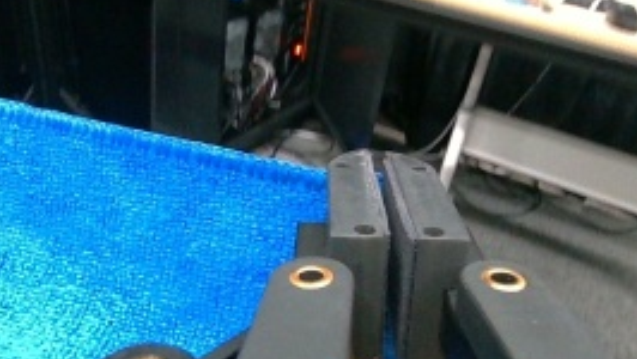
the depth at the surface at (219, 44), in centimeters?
145

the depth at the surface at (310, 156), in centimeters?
189

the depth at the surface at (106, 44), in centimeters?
139

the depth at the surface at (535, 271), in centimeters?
151

